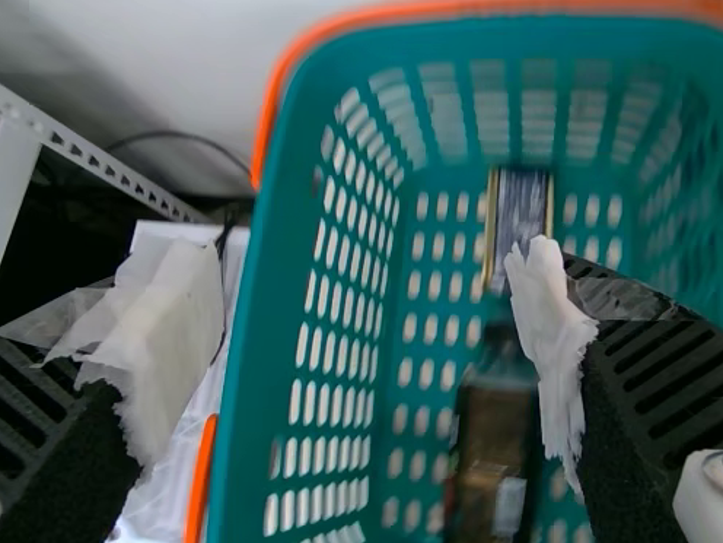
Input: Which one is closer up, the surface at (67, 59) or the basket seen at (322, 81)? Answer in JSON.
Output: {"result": "basket seen at (322, 81)"}
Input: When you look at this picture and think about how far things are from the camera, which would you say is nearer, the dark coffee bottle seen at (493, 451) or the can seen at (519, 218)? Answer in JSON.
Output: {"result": "dark coffee bottle"}
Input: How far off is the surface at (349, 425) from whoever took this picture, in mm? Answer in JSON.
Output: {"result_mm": 406}
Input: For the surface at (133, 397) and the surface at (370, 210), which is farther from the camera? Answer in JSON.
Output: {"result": "surface at (370, 210)"}
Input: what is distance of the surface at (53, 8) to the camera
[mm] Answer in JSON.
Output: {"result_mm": 624}
